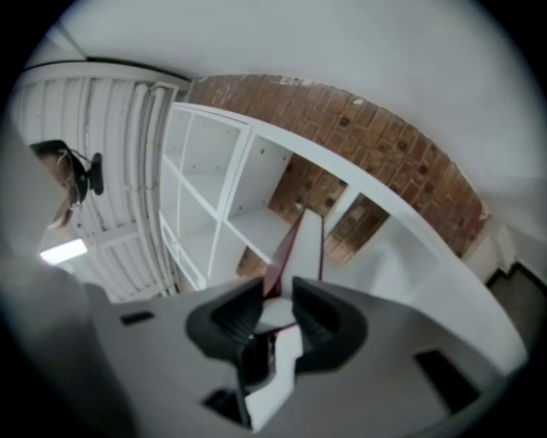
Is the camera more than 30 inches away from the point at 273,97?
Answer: No
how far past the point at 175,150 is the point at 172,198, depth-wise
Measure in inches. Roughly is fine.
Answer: Looks like 7 inches.
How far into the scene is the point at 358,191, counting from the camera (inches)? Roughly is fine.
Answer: The point at 358,191 sits about 7 inches away.
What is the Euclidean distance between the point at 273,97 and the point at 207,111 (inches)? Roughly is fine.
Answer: Roughly 14 inches in a straight line.
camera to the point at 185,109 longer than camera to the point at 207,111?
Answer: Yes
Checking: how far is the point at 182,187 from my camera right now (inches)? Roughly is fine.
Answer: 20 inches.
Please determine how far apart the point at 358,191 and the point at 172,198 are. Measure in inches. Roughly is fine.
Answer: That's roughly 40 inches.
